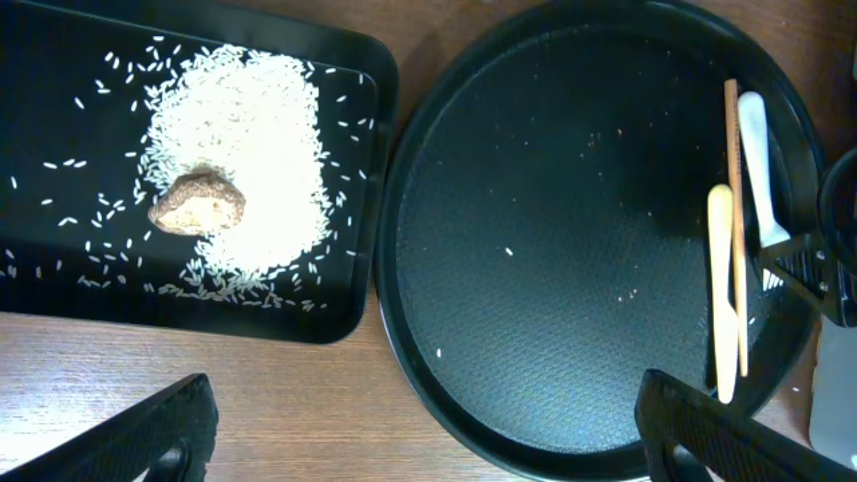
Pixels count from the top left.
Question: How far laterally do the gripper fingers have to travel to be aligned with the large round black tray at pixel (563, 268), in centimetres? Return JSON. Count right as positive.
Answer: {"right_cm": 10.1}

Question: I need the approach-axis distance from the fingertips to the large round black tray at pixel (563, 268). Report lengths in centimetres. Return JSON.
Answer: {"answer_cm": 21.9}

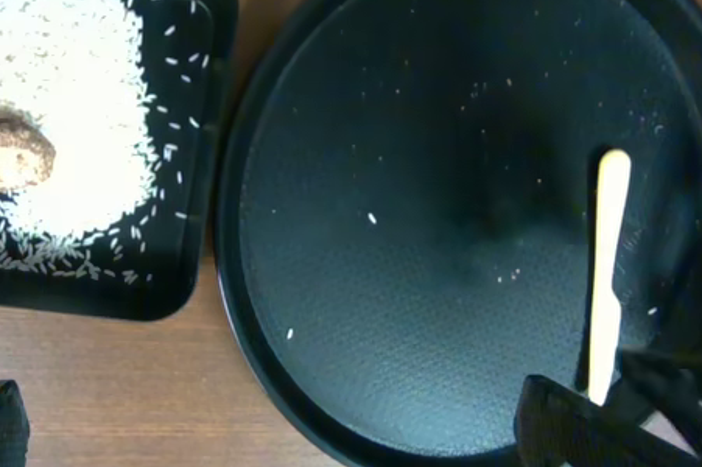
Question: How far laterally do the gripper fingers have to travel to be aligned with the yellow knife at pixel (609, 273), in centimetres? Return JSON. Positive means right.
Answer: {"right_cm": 23.2}

Question: I need the approach-axis distance from the fingertips to the yellow knife at pixel (609, 273). Report lengths in centimetres. Return JSON.
Answer: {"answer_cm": 23.0}

